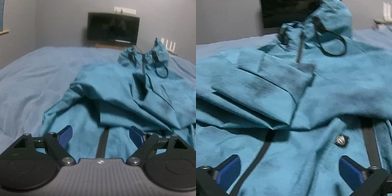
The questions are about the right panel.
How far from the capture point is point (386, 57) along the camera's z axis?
1.597ft

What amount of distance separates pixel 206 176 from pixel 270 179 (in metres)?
0.11

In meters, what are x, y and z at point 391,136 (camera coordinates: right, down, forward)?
(0.137, 0.052, 0.231)

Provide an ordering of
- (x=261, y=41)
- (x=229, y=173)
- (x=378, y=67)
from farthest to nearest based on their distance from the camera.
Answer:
(x=261, y=41), (x=378, y=67), (x=229, y=173)

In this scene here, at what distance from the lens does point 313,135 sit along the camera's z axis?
26.2cm

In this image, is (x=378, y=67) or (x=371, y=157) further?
(x=378, y=67)

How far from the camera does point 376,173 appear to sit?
0.273ft

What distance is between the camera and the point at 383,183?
7.5 centimetres

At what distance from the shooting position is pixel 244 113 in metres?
0.28

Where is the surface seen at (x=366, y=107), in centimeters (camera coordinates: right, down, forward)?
(11.0, 1.3, 26.7)

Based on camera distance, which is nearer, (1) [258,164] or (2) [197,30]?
(1) [258,164]

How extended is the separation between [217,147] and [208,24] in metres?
2.29

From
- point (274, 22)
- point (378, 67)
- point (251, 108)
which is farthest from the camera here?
point (274, 22)

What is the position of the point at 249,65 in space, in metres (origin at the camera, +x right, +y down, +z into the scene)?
(-0.082, -0.061, 0.337)

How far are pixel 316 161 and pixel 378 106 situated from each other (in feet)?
0.45

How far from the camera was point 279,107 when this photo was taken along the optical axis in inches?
11.38

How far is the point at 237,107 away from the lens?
0.931 ft

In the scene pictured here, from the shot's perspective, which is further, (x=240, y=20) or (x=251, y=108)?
(x=240, y=20)

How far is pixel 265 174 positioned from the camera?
183 millimetres

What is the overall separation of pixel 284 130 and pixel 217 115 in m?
0.12

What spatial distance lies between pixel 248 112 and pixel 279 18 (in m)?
1.66

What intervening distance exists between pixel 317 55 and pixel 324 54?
0.076ft

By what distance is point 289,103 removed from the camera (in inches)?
11.91
